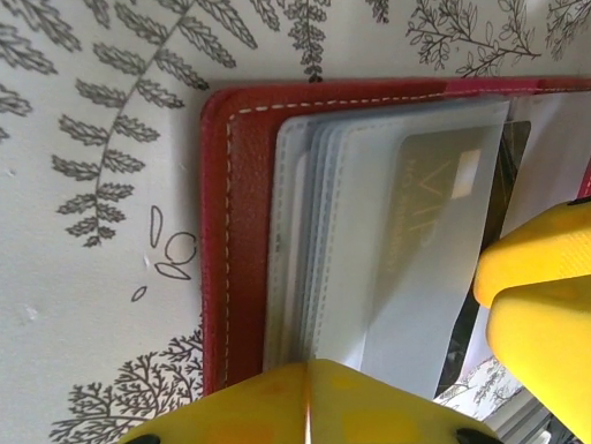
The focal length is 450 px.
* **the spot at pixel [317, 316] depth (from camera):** 88 millimetres.
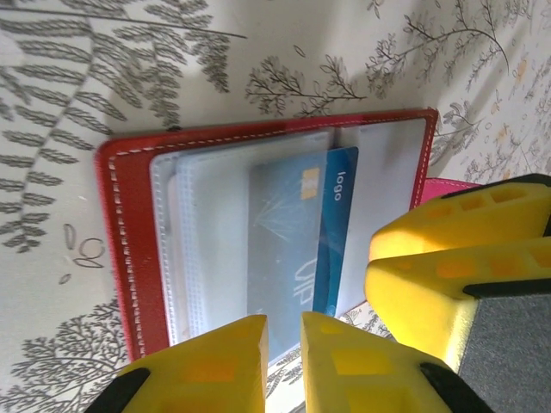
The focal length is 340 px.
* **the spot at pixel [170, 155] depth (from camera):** 84 millimetres.
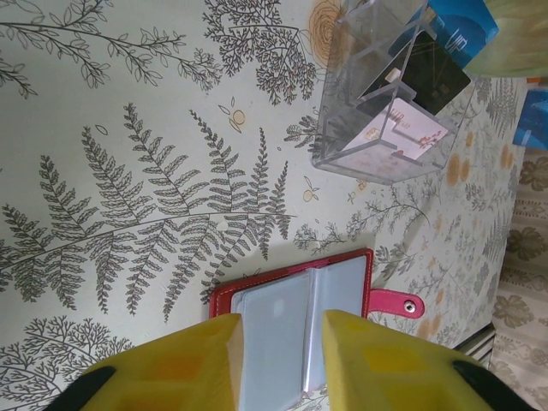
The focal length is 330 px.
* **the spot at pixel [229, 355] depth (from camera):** 72 millimetres.
